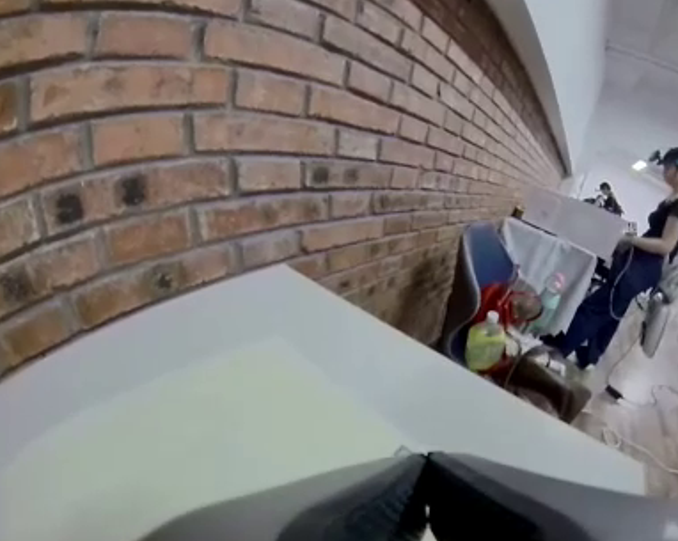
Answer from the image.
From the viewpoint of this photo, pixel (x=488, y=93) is 76.6 centimeters away.
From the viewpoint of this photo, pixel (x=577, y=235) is 108.1 centimeters away.
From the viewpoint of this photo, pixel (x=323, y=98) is 43.0 centimeters away.
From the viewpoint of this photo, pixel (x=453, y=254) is 107.9 centimeters away.
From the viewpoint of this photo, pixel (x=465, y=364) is 73.4 centimeters away.
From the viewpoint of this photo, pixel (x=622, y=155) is 255.1 centimeters away.
